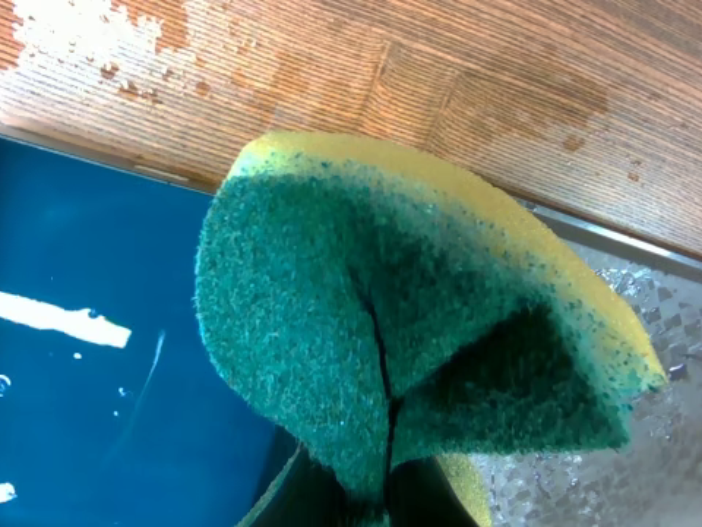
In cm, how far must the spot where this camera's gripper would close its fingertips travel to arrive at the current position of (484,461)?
26.4

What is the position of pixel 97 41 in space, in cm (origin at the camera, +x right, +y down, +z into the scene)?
(-10.9, -9.5, 20.7)

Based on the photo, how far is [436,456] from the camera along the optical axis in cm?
7.4

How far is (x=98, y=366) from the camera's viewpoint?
260 mm

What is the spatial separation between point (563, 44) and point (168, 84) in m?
0.189

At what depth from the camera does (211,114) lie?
223 mm

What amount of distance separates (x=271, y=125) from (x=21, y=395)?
0.200 m

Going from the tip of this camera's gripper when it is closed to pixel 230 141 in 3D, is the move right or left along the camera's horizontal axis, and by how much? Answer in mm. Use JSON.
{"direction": "left", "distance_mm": 60}

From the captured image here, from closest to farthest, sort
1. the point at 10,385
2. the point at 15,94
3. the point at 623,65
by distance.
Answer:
the point at 15,94
the point at 623,65
the point at 10,385

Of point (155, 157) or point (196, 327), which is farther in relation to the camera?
point (196, 327)

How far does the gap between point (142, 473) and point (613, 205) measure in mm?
320

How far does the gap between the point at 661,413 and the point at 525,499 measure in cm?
11.5

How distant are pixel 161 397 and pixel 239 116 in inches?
6.38

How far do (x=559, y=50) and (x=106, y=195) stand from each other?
0.754 feet

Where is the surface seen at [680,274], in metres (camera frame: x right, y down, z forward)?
(0.204, 0.007, 0.283)

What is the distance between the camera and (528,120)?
0.240 meters

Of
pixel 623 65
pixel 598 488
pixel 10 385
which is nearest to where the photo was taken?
pixel 623 65

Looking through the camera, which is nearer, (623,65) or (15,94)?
(15,94)

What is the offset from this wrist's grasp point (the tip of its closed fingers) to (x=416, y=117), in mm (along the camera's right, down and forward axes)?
(30, -106, 139)

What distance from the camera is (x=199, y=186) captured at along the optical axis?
23.1cm

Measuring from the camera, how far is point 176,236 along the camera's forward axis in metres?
0.238

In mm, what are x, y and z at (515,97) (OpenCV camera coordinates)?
(83, -84, 235)

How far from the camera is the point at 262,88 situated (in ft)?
0.725

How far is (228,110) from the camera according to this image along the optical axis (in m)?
0.223

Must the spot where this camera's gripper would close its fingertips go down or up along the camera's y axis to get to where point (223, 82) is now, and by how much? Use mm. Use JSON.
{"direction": "up", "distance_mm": 116}

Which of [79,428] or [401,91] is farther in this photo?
[79,428]

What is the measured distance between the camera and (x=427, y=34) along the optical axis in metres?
0.220
